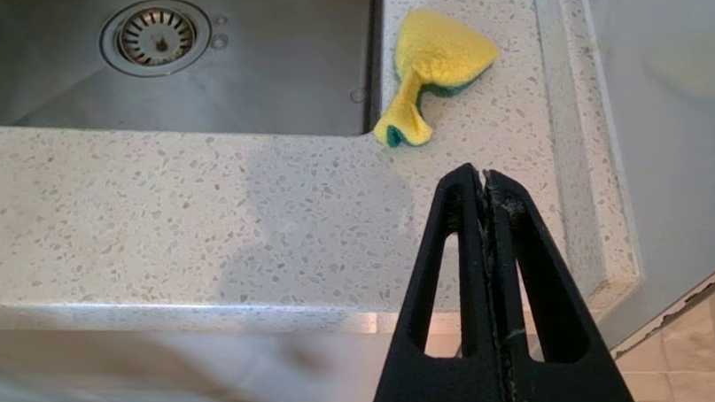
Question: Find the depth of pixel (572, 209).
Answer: around 0.29m

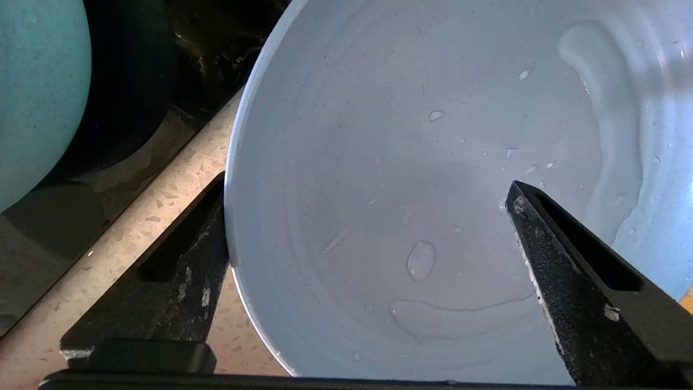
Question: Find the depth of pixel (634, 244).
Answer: around 0.15m

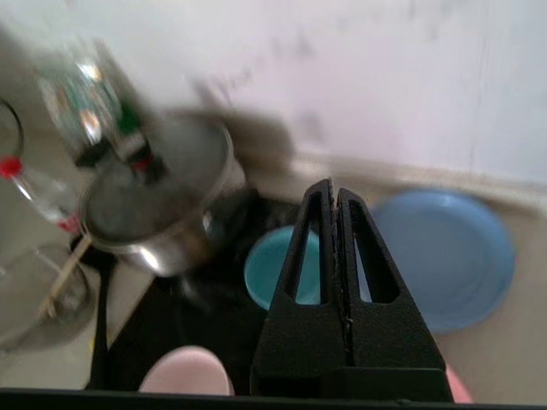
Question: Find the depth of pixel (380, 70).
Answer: around 0.44m

